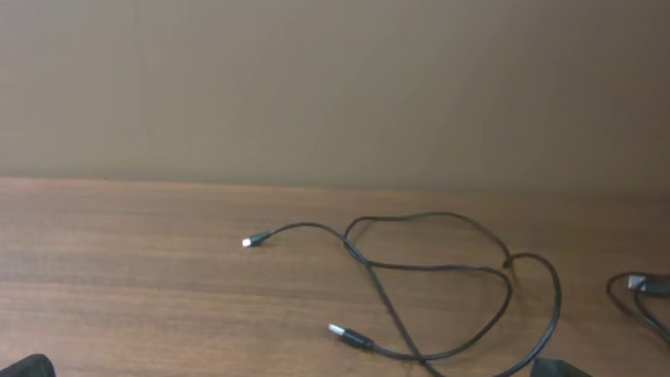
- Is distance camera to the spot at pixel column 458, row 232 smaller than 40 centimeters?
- No
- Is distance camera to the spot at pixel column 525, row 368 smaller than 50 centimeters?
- Yes
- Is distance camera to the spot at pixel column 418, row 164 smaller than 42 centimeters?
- No
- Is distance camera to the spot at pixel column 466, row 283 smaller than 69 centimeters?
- Yes
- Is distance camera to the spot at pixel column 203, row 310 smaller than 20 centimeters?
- No
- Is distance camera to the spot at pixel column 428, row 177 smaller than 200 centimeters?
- Yes
